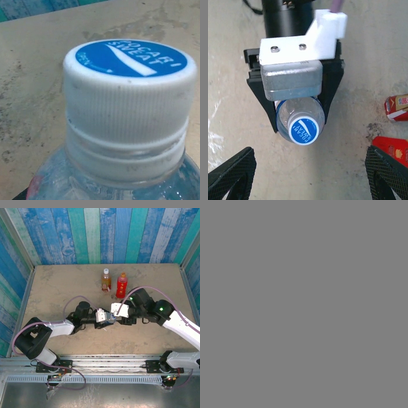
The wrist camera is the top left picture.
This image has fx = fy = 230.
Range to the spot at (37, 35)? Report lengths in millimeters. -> 533 mm
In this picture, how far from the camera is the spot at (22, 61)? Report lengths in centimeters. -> 46.1 cm
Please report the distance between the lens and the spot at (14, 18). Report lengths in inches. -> 29.0 in
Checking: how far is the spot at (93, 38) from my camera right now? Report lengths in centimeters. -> 44.6 cm
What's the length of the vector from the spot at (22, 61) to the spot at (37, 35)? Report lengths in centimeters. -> 10.2 cm
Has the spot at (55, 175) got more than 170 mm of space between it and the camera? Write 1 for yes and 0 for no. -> 0
